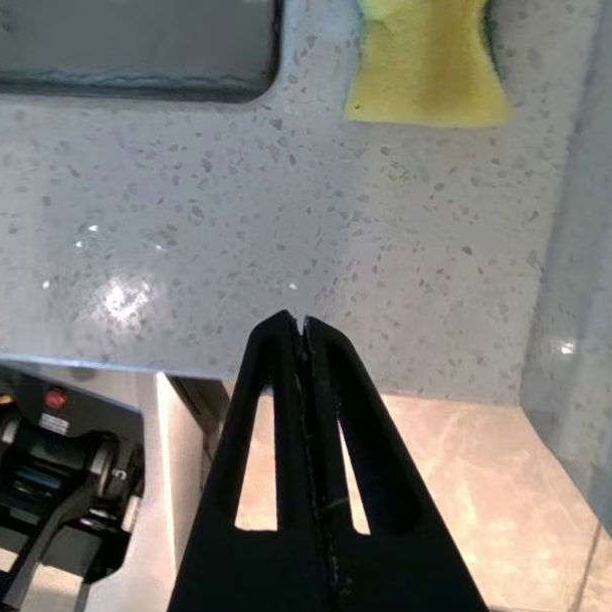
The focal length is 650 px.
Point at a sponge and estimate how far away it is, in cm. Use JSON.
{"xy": [424, 64], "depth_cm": 20.1}
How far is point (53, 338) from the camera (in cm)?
26.5
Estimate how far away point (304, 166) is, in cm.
23.1
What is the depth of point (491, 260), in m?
0.229
